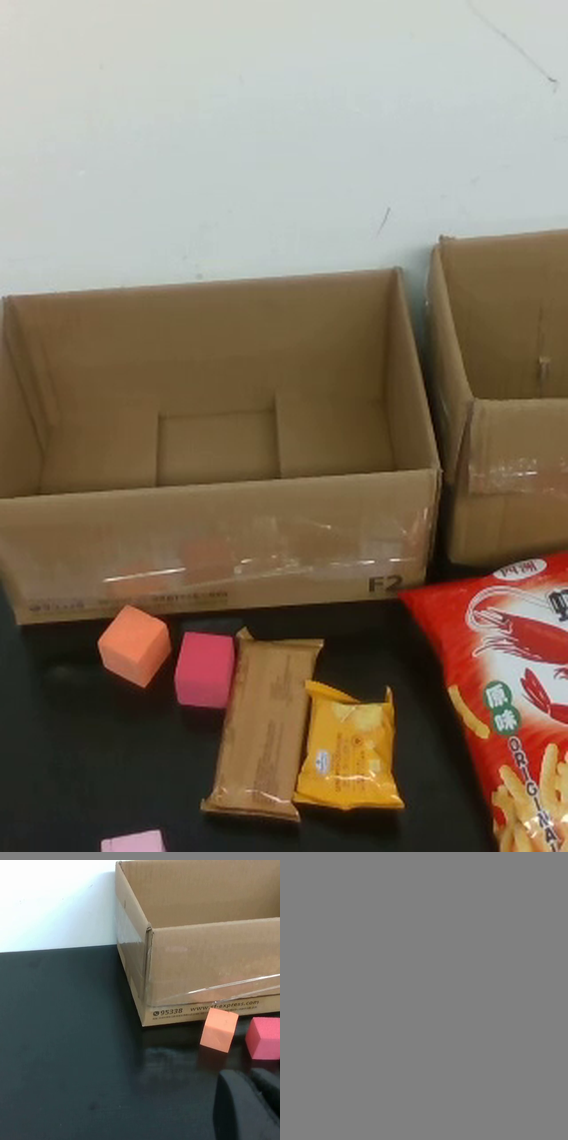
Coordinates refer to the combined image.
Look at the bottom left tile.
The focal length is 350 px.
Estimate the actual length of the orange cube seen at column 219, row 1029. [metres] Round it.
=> My estimate is 0.05 m.
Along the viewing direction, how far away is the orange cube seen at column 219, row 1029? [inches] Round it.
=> It's roughly 17 in from the lens.
